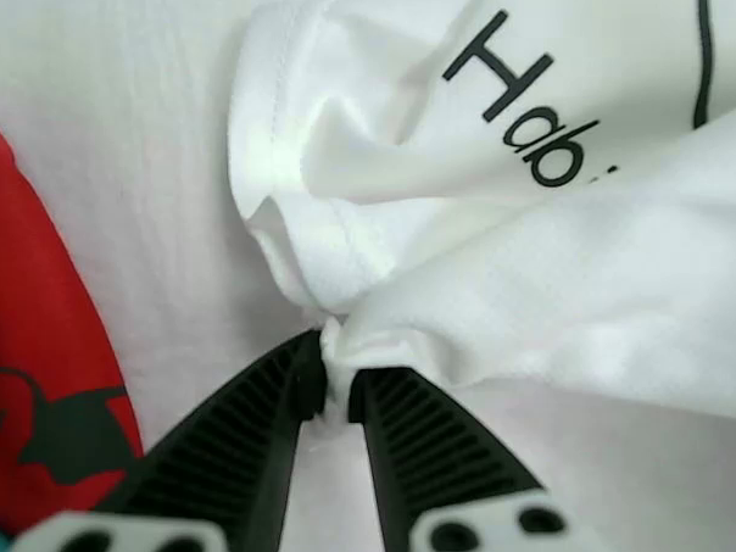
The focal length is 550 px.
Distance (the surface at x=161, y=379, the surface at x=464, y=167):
98 mm
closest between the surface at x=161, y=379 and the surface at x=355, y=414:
the surface at x=355, y=414
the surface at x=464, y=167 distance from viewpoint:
131 mm
